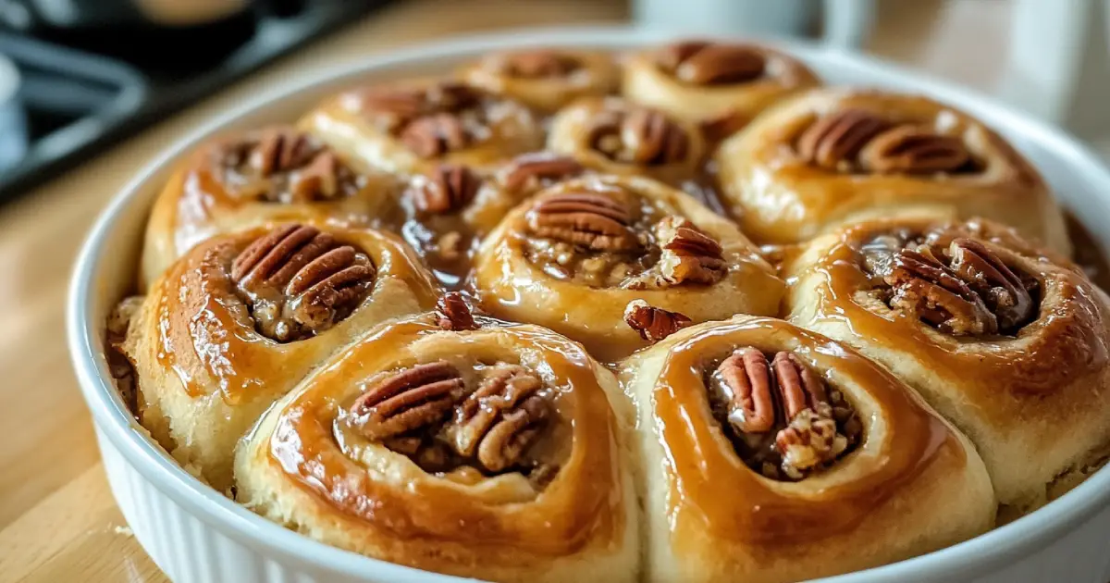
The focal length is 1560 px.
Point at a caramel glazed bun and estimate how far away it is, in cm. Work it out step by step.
Location: (875, 168)
Opposite edges: (715, 159), (1042, 179)
Apparent size = √((1042 − 715)² + (179 − 159)²) = 328 px
Real size ≈ 8.0 cm
Distance = focal length × real size ÷ apparent size = 1560 × 8.0 ÷ 328 = 38.0 cm
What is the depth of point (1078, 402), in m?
0.315
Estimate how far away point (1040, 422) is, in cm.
31.2
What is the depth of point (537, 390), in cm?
30.4
